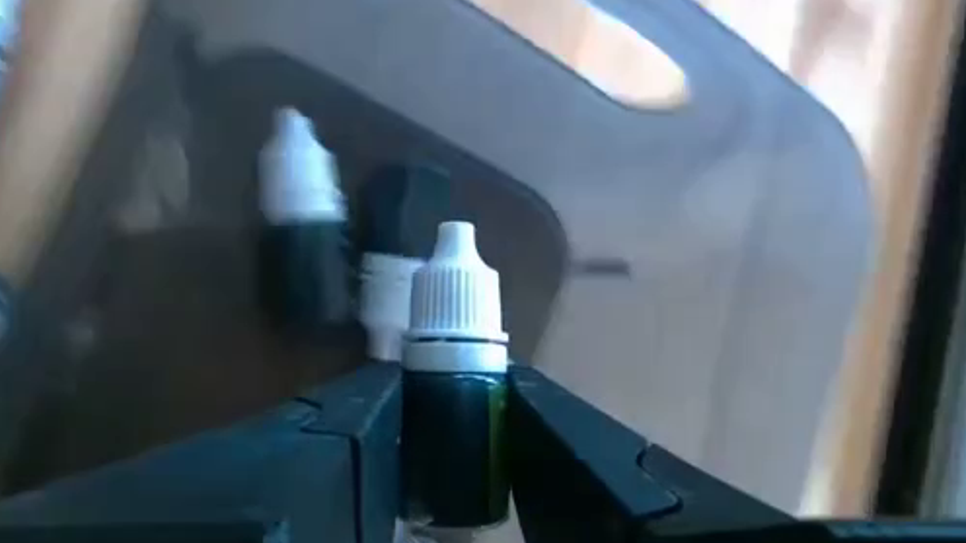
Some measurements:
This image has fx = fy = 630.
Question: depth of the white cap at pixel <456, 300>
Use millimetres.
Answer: 98 millimetres.

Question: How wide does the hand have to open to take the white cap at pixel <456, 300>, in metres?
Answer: 0.014 metres.

